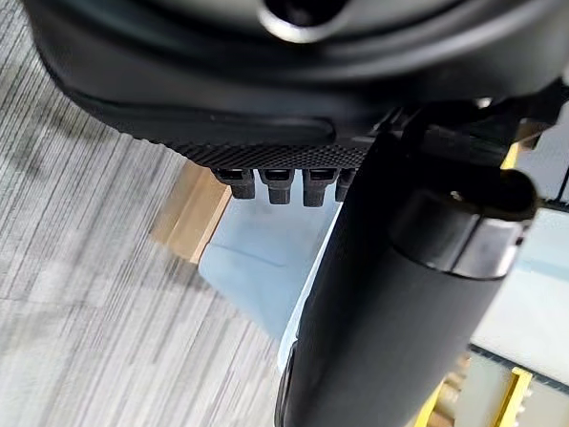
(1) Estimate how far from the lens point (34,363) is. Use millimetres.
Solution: 631
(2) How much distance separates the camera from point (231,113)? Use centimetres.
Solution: 6.3
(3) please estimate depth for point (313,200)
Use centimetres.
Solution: 16.5
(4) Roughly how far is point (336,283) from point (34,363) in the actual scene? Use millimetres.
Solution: 831
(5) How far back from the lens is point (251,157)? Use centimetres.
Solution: 9.7
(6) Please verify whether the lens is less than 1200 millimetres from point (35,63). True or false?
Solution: true
